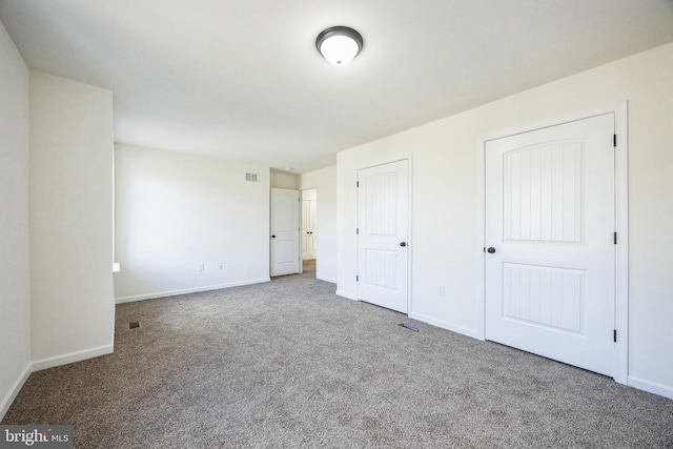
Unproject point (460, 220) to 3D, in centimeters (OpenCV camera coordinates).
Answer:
(138, -5, 306)

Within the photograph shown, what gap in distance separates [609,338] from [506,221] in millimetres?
1172

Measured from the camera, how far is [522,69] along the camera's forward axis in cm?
220

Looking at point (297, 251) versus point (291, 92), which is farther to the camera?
point (297, 251)

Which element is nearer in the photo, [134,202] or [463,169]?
[463,169]

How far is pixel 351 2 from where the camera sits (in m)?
1.53

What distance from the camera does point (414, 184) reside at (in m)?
3.53

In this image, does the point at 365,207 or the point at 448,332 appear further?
the point at 365,207

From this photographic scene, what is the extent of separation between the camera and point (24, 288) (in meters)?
2.11

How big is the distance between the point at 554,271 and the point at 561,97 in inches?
59.5

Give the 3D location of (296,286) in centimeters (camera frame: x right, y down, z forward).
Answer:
(-78, 120, 530)

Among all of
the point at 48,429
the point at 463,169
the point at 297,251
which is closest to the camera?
the point at 48,429

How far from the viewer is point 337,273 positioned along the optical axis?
5.17 metres

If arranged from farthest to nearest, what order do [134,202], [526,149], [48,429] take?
[134,202] → [526,149] → [48,429]

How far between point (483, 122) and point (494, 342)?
2.27 metres

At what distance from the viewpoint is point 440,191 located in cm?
325

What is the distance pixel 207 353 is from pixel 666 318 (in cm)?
363

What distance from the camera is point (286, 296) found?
4.62 meters

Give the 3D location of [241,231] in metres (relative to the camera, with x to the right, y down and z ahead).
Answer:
(-1.89, 0.15, 5.43)

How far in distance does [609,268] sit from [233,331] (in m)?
3.55

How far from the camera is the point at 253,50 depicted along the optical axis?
6.45 ft

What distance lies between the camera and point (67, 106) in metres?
2.40

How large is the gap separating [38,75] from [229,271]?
372 cm
